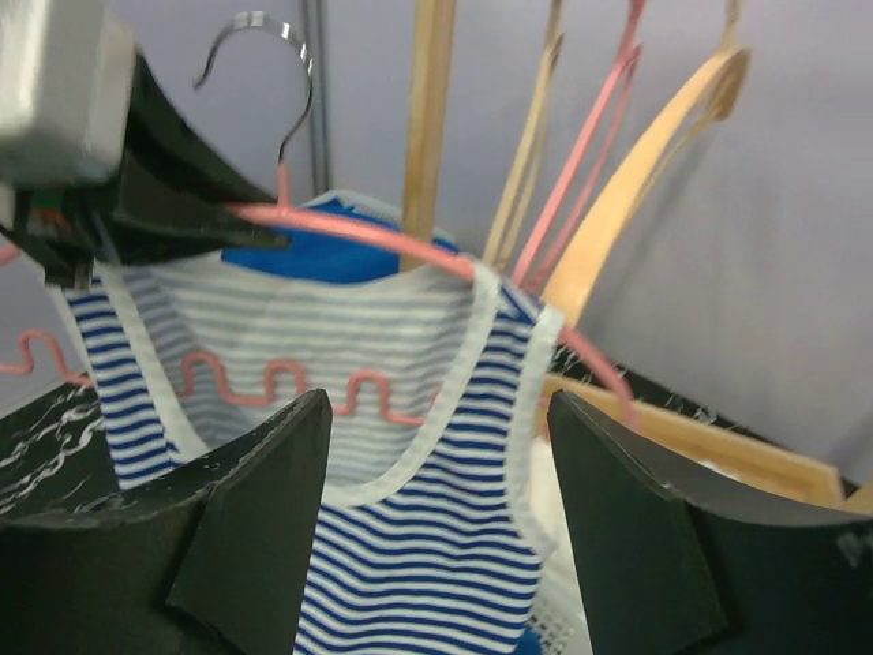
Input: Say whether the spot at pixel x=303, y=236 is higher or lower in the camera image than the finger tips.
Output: In the camera image, the spot at pixel x=303, y=236 appears higher than the finger tips.
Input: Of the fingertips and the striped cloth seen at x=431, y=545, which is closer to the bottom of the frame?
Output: The striped cloth seen at x=431, y=545 is nearer the bottom of the frame than the fingertips.
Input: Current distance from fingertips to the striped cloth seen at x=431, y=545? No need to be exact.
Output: Estimated at 7 inches.
